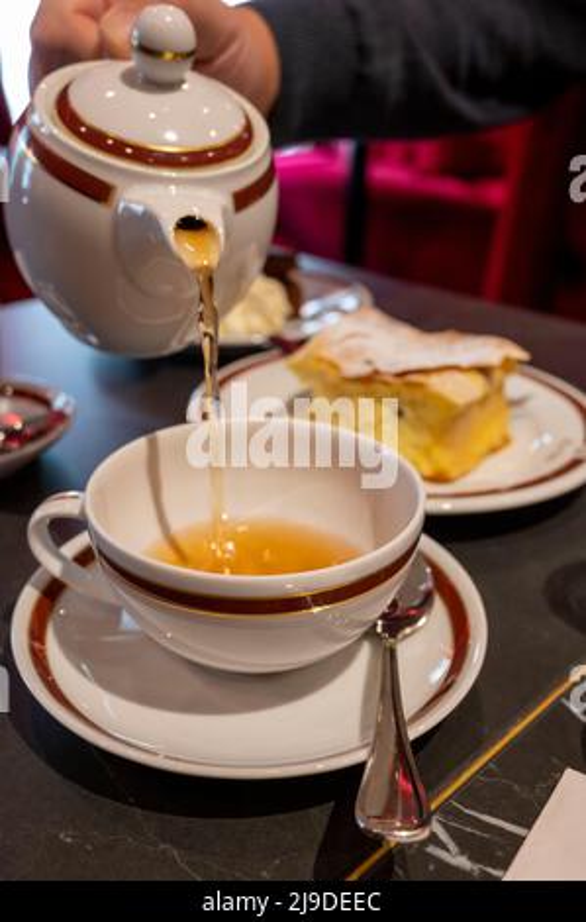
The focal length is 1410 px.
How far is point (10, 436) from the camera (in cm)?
63.7
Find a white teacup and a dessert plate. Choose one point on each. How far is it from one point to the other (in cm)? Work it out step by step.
White teacup: at (238, 603), depth ≈ 42.8 cm
Dessert plate: at (236, 705), depth ≈ 45.6 cm
Gap in the image plane ≈ 3.6 cm
Depth gap = 45.6 - 42.8 = 2.8 cm
Straight-line distance = √(gap in the image plane² + depth gap²) = √(3.6² + 2.8²) = 4.6 cm
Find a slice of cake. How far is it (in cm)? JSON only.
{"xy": [420, 387], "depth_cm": 63.1}
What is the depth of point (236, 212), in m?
0.517
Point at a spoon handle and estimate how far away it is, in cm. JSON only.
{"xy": [392, 768], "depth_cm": 41.6}
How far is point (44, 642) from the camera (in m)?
0.478
